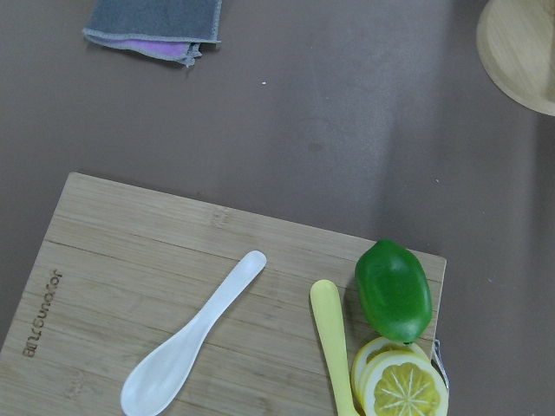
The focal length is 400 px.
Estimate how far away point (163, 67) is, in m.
0.395
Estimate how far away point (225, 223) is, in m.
0.337
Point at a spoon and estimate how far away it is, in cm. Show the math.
Position in the image: (324, 294)
Edge pixels: (323, 350), (345, 346)
Size in pixels = sqrt((345 - 323)^2 + (350 - 346)^2) = 22 px
True size: about 1.7 cm
Depth = focal length * true size / size in pixels = 400 * 1.7 / 22 = 30.9 cm
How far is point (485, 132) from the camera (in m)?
0.358
